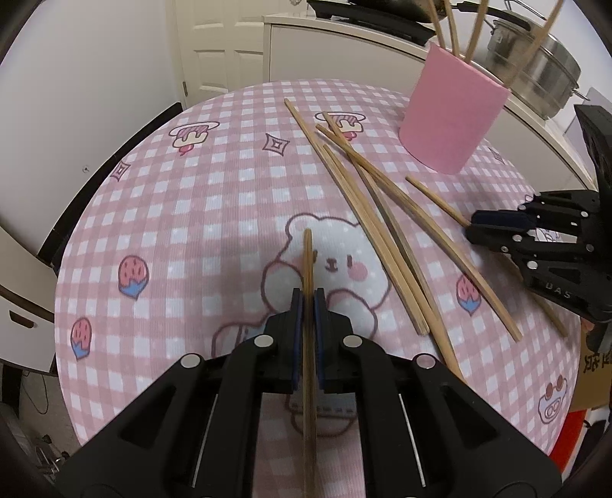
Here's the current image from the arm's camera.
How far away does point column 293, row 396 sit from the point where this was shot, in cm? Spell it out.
ten centimetres
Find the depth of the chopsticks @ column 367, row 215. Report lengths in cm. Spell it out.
sixteen centimetres
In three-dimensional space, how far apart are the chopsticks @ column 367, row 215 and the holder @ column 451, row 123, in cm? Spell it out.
eleven centimetres
